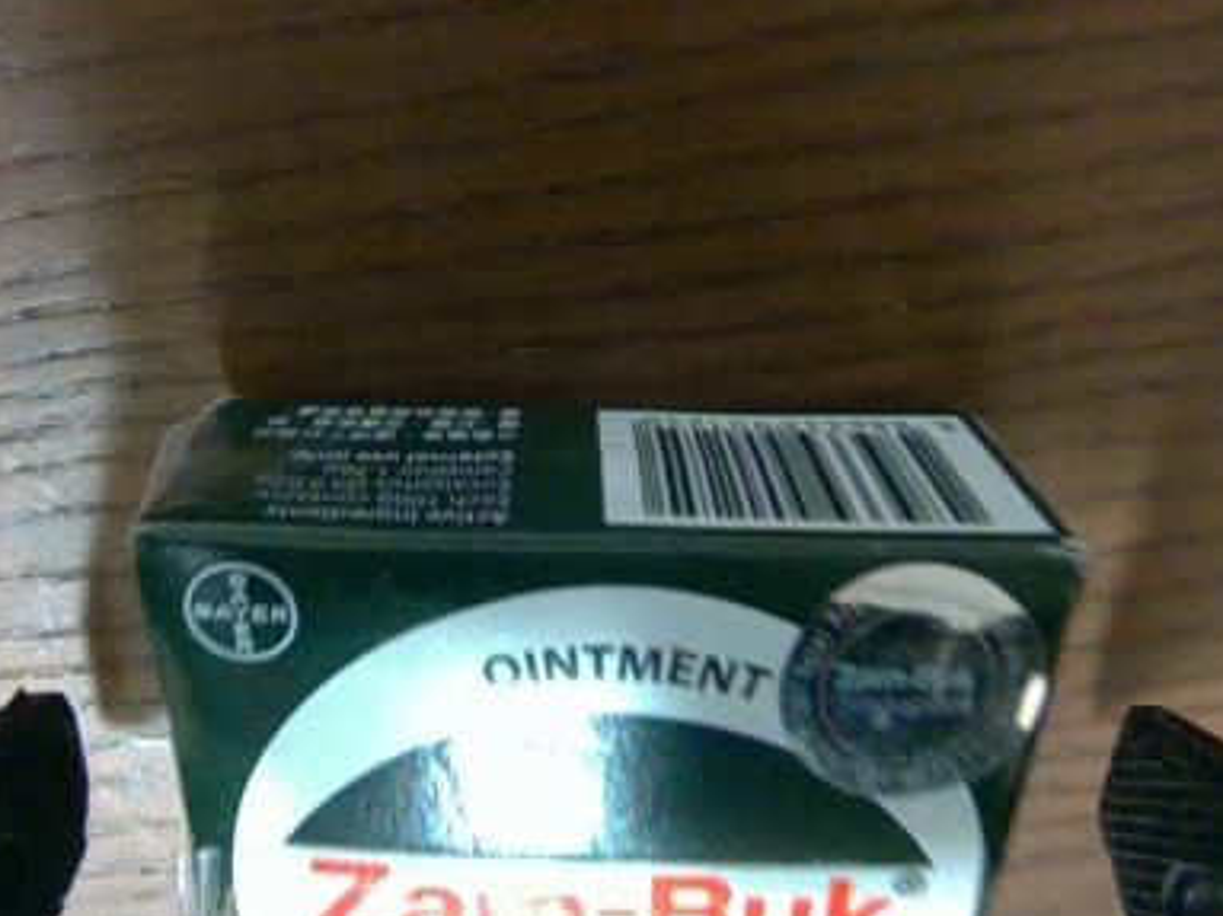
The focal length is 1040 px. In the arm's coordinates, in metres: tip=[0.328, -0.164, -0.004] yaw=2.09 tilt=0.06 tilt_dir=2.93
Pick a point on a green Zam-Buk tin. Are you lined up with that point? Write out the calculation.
Green Zam-Buk tin: at (611, 662)
Going straight down, the gripper lands at: (588, 787)
Error right in the image ≈ 0.001 m
Error up in the image ≈ 0.026 m
Image right, in the arm's axes = (cos(yaw), sin(yaw)) = (cos(2.09), sin(2.09)) = (-0.496, 0.868)
Image up, in the arm's axes = (-sin(yaw), cos(yaw)) = (-0.868, -0.496)
Move = error right × image right + error up × image up = 0.001 × (-0.496, 0.868) + 0.026 × (-0.868, -0.496) = (-0.023, -0.012) m
Goal = tip + move = (0.328, -0.164) + (-0.023, -0.012) = (0.305, -0.176) m
Distance to move = √((-0.023)² + (-0.012)²) = 0.026 m
Lined up (within 0.02 m)? 0.026 ≥ 0.02, so no
